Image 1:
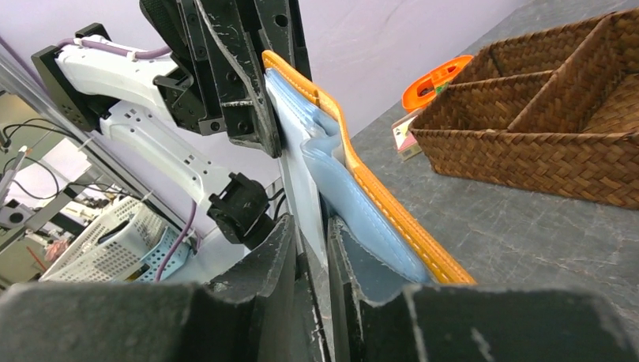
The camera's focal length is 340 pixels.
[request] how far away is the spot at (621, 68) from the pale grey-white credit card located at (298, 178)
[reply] Approximately 43.5 cm
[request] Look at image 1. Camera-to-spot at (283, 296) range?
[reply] Approximately 9.1 cm
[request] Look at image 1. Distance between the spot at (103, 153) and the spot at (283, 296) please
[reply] Approximately 82.0 cm
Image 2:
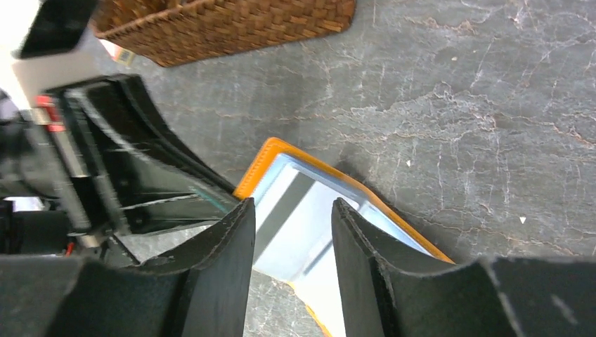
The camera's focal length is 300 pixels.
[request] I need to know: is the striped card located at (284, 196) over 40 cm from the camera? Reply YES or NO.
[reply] NO
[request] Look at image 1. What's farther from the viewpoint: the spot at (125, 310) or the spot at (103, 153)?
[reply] The spot at (103, 153)
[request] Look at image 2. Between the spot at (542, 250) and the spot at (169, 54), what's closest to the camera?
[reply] The spot at (542, 250)
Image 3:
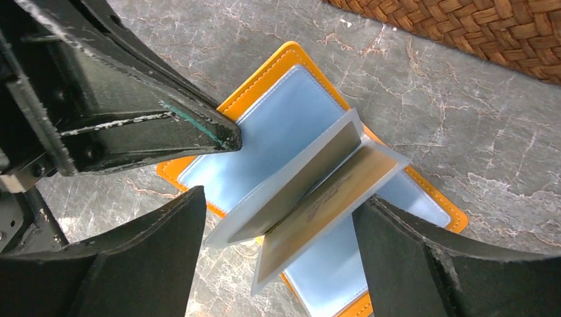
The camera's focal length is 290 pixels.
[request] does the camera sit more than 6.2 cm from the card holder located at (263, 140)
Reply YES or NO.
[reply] YES
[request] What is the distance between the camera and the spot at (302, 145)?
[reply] Approximately 15.5 cm
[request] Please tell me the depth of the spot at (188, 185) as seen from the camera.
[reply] Approximately 16.2 cm
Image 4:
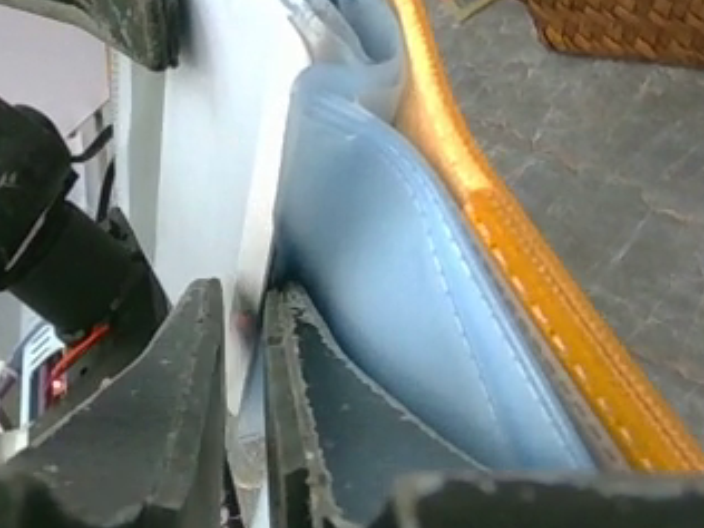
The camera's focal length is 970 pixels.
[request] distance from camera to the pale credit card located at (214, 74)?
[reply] Approximately 13.4 cm
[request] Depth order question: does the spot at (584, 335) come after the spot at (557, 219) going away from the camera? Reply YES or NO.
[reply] NO
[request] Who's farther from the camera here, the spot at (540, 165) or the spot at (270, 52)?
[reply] The spot at (540, 165)
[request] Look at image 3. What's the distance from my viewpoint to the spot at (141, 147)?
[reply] Approximately 14.6 cm
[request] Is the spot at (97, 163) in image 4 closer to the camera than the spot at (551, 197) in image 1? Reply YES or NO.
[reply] NO
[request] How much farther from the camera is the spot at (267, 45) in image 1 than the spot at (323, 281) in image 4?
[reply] 5.1 cm
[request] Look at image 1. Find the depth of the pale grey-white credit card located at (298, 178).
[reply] Approximately 14.9 cm
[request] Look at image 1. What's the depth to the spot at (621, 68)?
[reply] Approximately 38.3 cm
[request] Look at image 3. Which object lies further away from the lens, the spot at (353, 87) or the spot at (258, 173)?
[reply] The spot at (353, 87)
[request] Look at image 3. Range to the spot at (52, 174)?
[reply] Approximately 13.7 cm
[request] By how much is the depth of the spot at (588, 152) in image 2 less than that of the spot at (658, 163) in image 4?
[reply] 21.4 cm
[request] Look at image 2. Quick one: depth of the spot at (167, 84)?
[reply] Approximately 36.7 cm
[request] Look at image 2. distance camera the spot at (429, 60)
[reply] Approximately 21.0 cm
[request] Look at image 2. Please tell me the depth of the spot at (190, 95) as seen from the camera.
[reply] Approximately 34.2 cm
